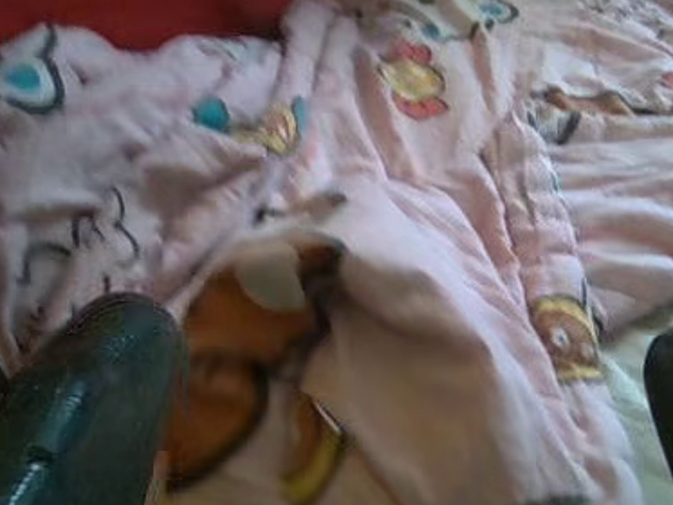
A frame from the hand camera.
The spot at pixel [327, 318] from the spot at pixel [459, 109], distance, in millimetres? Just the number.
392
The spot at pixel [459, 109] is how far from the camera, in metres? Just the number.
0.710
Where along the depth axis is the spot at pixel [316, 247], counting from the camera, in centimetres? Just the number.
36.6
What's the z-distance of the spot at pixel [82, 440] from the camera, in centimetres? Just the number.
6.9
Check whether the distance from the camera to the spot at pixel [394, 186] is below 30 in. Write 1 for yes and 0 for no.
1
